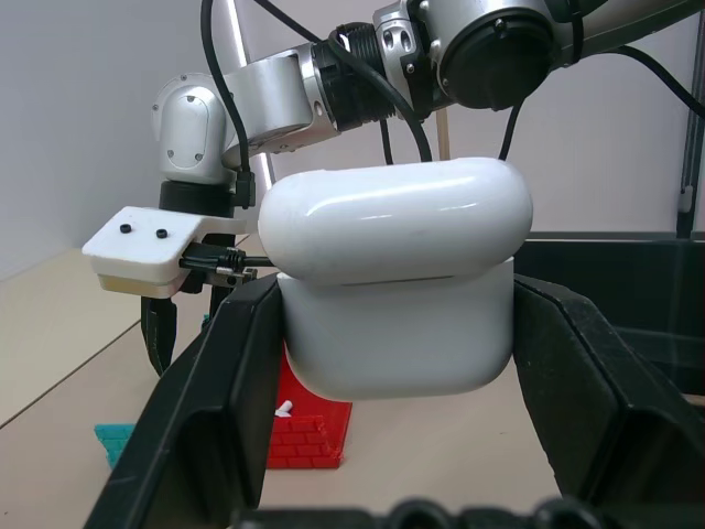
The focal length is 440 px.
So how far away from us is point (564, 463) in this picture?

2.8 in

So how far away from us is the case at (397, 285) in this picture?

3.5 in

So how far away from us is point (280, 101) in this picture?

10.4 in

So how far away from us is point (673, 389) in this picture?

2.4 in

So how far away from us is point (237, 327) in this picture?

2.9 in

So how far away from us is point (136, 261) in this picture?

8.0 in

